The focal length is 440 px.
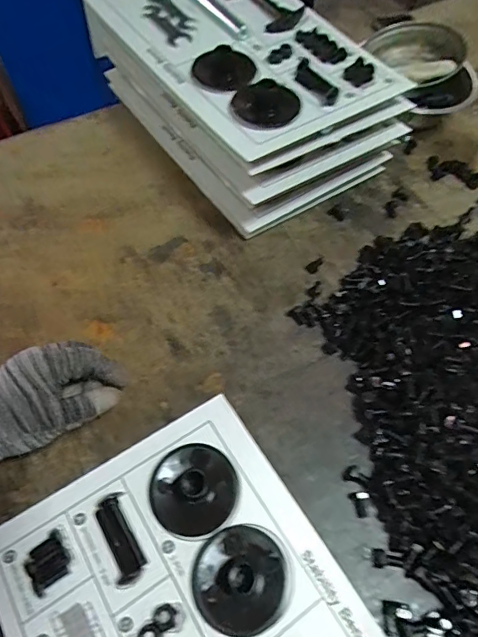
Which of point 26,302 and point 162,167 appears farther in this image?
point 162,167

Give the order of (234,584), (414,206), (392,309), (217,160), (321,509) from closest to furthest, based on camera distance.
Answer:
(234,584), (321,509), (392,309), (217,160), (414,206)

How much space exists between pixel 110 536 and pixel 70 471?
0.066 m

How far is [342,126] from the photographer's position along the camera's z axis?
18.07 inches

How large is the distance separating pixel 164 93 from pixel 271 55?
0.143m

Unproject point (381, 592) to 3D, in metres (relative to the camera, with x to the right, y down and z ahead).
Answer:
(0.109, 0.209, 0.335)

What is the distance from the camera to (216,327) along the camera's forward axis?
1.490ft

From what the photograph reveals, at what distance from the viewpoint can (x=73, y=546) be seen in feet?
1.116

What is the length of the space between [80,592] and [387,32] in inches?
30.01

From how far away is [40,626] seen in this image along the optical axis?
314 mm

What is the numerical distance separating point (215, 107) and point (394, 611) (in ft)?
1.574

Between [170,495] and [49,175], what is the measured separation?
42.6 centimetres

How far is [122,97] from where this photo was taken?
24.09 inches

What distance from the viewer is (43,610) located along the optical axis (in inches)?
12.54

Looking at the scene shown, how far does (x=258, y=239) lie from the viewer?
1.680 feet

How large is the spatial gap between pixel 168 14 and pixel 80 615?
2.029 feet

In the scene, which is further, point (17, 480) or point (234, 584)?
point (17, 480)

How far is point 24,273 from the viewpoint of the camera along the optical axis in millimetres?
477

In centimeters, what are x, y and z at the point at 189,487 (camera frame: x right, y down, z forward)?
(-4.1, 14.0, 36.2)

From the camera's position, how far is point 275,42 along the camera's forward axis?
0.499 meters

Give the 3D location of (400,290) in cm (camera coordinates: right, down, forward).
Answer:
(16.2, -2.8, 43.8)

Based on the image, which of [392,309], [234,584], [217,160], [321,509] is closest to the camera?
[234,584]

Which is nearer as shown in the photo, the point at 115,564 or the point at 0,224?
the point at 115,564
